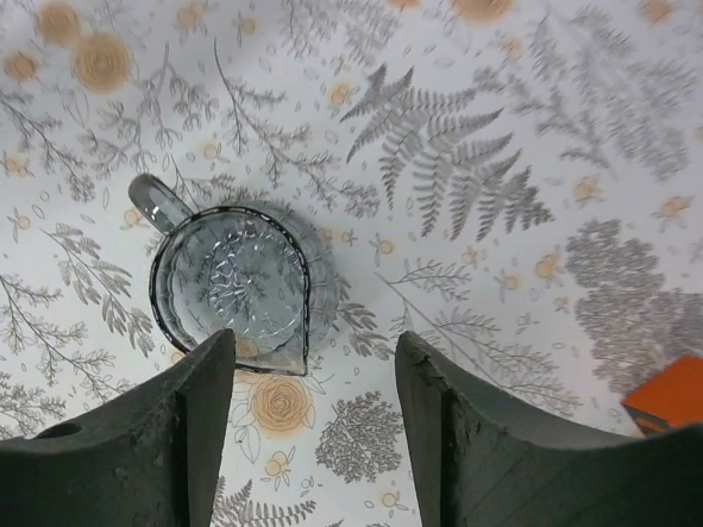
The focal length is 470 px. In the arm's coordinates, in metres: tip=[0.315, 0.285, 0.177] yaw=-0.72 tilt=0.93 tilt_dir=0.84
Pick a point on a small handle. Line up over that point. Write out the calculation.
Small handle: pixel (151, 196)
Where the gripper would land: (311, 324)
Error right in the picture ≈ -0.079 m
Error up in the picture ≈ 0.067 m
Picture right, in the arm's axes = (cos(yaw), sin(yaw)) = (cos(-0.72), sin(-0.72)) = (0.752, -0.659)
Picture up, in the arm's axes = (-sin(yaw), cos(yaw)) = (0.659, 0.752)
Move = error right · picture right + error up · picture up = -0.079 · (0.752, -0.659) + 0.067 · (0.659, 0.752) = (-0.015, 0.102) m
Target = tip + move = (0.315, 0.285) + (-0.015, 0.102) = (0.300, 0.387) m
Distance to move = √((-0.015)² + 0.102²) = 0.103 m
Lined up to begin with (within 0.02 m)? 0.103 ≥ 0.02, so no
